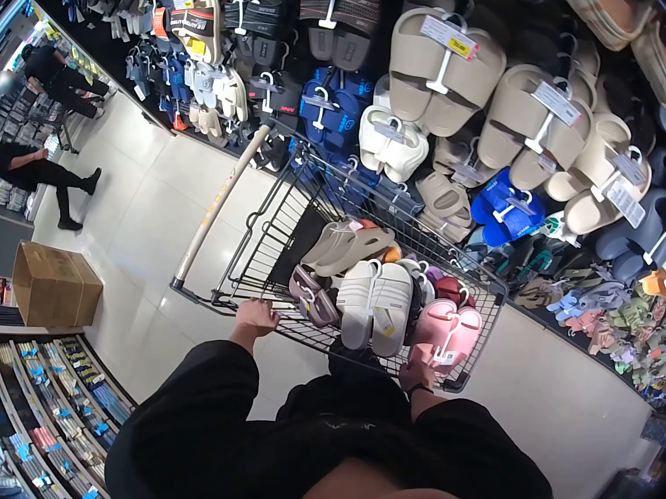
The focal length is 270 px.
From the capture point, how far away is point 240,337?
514mm

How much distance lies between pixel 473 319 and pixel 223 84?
116.4 cm

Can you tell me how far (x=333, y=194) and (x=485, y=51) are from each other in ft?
2.27

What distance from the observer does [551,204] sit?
563 mm

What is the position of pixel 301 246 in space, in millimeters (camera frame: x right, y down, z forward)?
(-98, -8, 837)

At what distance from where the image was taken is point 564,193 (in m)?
0.45

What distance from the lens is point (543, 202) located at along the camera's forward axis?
58.1cm

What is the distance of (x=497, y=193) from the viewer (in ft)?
2.29

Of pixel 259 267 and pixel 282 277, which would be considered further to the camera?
pixel 282 277

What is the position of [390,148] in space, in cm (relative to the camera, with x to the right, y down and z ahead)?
(17.0, -29.6, 74.0)

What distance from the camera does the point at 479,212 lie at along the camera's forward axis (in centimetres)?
81.9

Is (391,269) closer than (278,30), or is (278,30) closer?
(278,30)

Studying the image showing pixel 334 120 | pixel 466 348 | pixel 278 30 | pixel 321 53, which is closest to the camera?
pixel 278 30

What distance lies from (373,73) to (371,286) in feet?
2.09

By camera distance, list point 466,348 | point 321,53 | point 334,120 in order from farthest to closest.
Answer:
point 334,120 > point 466,348 > point 321,53

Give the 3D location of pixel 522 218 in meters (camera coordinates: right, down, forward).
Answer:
(0.574, -0.085, 0.665)

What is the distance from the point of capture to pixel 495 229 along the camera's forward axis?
781 mm

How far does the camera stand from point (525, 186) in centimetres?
48.2

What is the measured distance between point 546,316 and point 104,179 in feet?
11.59

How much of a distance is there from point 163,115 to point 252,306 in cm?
166.0

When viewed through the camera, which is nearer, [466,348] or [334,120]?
[466,348]

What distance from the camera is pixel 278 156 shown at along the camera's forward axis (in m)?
1.19

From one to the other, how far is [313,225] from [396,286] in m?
0.33
